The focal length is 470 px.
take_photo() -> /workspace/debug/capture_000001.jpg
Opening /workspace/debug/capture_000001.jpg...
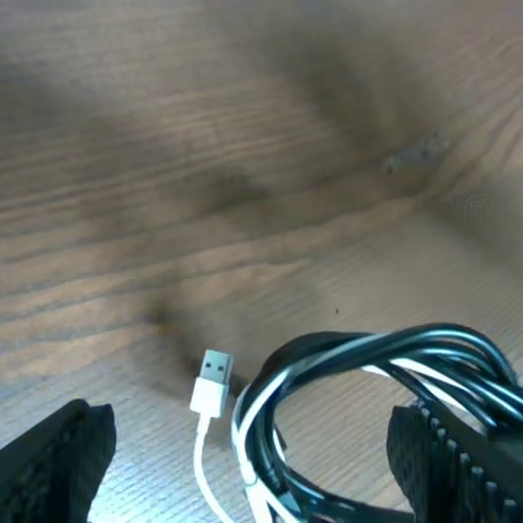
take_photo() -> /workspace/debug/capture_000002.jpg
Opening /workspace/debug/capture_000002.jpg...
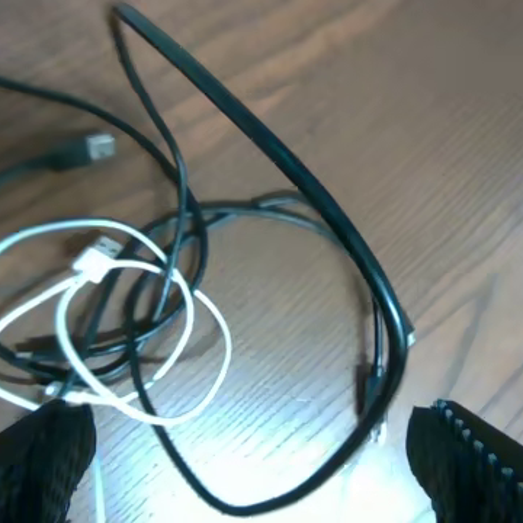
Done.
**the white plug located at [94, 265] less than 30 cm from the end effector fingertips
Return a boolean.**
True

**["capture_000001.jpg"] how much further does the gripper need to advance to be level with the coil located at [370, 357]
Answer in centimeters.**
Roughly 4.6 cm

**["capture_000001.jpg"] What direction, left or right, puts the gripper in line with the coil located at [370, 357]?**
Right

